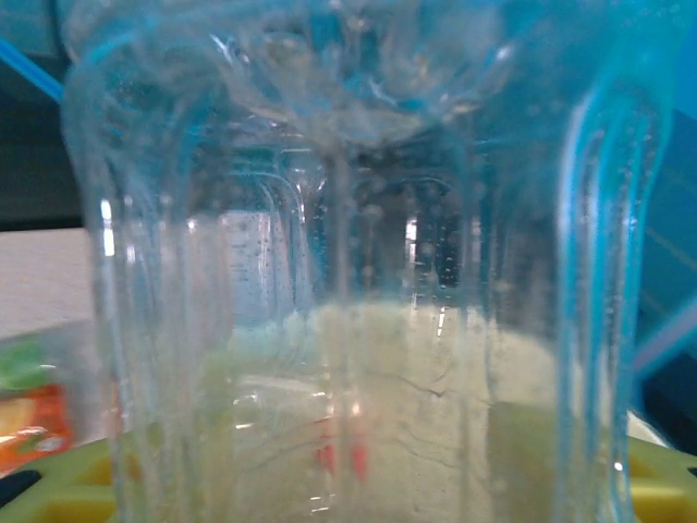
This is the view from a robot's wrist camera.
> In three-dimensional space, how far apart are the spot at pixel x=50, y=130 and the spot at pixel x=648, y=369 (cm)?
Straight line: 64.8 centimetres.
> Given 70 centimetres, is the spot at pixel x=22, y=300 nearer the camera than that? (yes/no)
Yes.
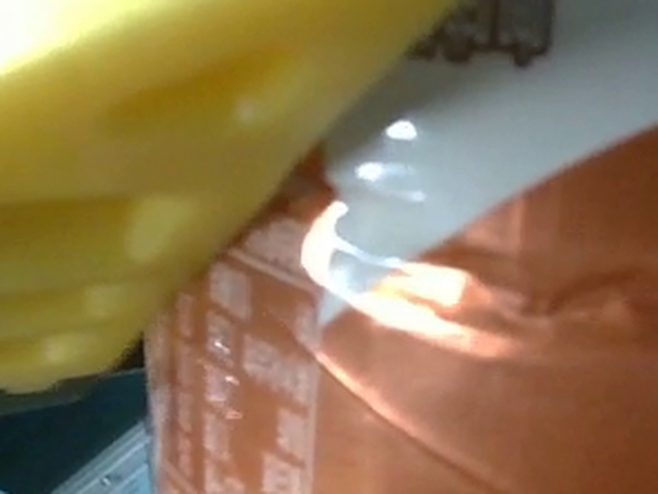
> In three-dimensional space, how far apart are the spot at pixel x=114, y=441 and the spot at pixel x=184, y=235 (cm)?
Straight line: 80.8 centimetres.
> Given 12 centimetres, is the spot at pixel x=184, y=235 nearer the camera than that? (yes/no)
Yes.
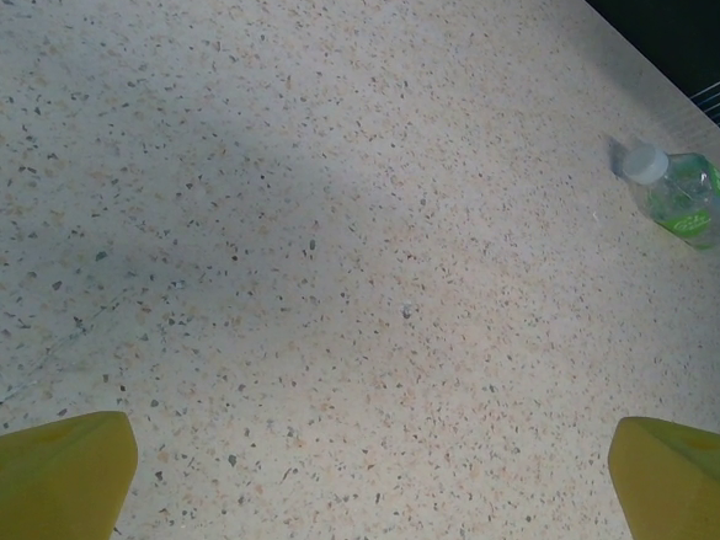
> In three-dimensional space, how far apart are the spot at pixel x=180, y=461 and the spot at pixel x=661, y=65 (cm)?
Straight line: 67.5 centimetres.
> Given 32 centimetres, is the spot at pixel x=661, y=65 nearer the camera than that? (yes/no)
No.
